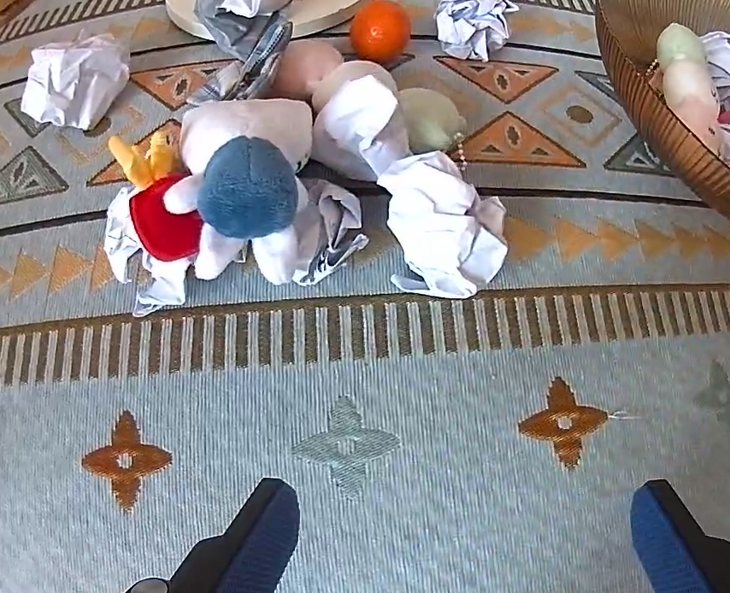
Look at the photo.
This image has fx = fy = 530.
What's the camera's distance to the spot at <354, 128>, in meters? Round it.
0.22 meters

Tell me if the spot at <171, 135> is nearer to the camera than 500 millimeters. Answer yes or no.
yes

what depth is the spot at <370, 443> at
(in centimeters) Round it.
22 centimeters

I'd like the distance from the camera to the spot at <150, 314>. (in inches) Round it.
9 inches

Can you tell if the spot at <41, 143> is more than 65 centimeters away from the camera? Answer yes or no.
no

